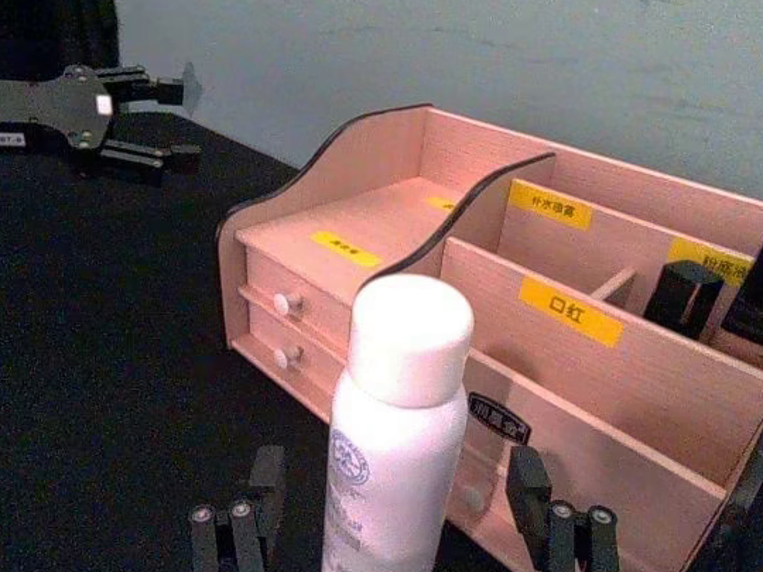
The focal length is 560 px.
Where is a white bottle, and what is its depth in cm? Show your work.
Location: (400, 411)
Opposite edges: (330, 427), (463, 436)
Size in pixels = sqrt((463 - 330)^2 + (436 - 427)^2) = 133 px
Actual size: about 4.1 cm
Depth = focal length * actual size / size in pixels = 560 * 4.1 / 133 = 17.3 cm
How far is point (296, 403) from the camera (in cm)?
32.9
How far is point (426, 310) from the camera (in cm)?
15.7
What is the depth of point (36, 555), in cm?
23.6
